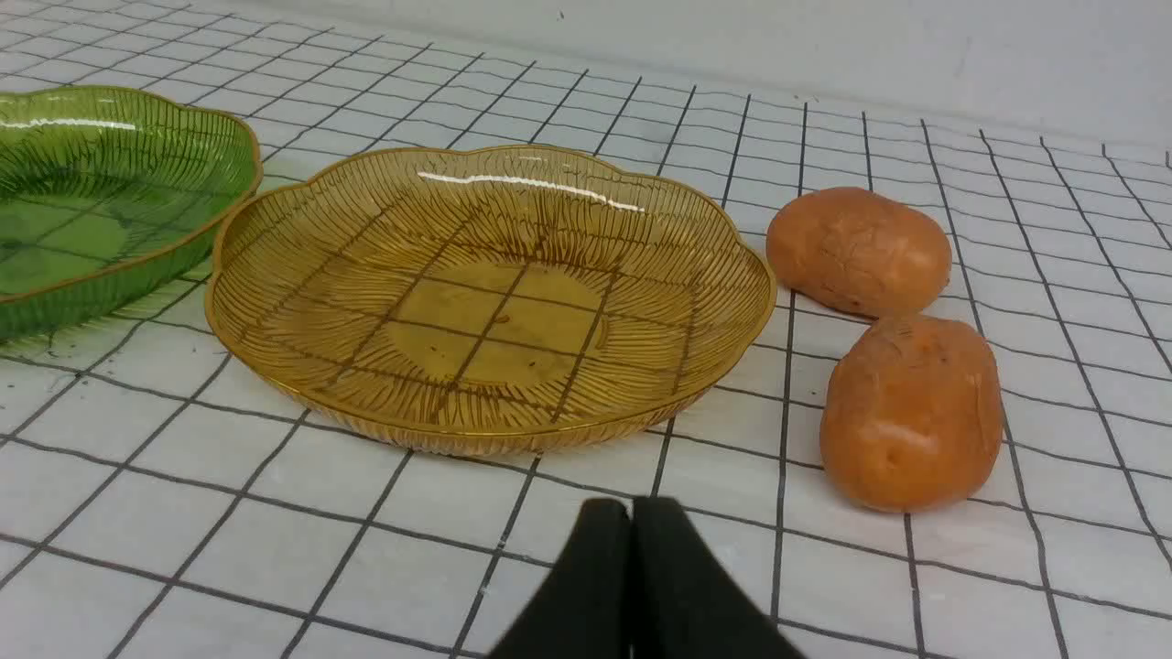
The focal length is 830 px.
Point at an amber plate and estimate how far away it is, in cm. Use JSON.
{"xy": [498, 300], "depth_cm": 41.6}
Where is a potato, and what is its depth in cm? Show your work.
Location: (913, 396)
Edge pixels: (911, 316), (911, 510)
Size in the image = 510 - 316 = 194 px
Physical size ≈ 7.5 cm
Distance = focal length × physical size / size in the image = 830 × 7.5 / 194 = 32.1 cm
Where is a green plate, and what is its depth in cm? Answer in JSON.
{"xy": [128, 166], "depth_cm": 48.2}
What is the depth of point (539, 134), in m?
0.599
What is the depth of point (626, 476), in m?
0.324
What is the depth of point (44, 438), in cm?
31.6
